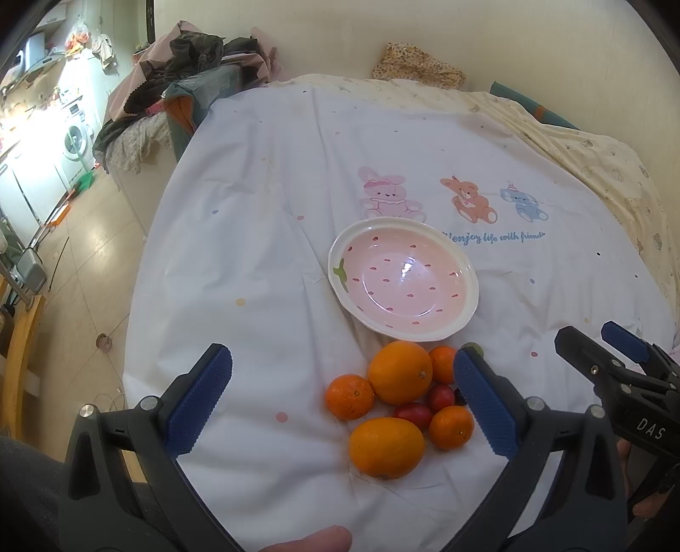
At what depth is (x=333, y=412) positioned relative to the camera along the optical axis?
20.8 cm

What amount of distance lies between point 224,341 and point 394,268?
0.767 feet

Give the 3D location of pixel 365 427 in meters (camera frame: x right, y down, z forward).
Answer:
(0.020, 0.127, 0.188)

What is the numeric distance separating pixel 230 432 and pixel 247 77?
1.005 metres

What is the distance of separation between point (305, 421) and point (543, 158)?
97.0cm

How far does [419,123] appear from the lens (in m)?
0.701

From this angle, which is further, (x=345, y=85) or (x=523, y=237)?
(x=345, y=85)

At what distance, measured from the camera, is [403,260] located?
1.190 ft

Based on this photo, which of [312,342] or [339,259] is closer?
[312,342]

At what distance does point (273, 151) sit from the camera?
477 millimetres

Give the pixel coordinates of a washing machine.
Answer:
[74, 140]

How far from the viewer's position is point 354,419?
0.209 meters

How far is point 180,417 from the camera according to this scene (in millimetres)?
61

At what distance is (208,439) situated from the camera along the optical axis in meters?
0.170

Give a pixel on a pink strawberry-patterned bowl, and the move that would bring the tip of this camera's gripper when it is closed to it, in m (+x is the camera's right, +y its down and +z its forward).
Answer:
(404,282), offset (0.083, -0.022, 0.209)

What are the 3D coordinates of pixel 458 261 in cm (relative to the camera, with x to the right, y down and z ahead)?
(16.6, -1.6, 34.5)

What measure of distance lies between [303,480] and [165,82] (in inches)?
36.05

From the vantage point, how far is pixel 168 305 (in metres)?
0.252

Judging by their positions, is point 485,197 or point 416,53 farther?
point 416,53
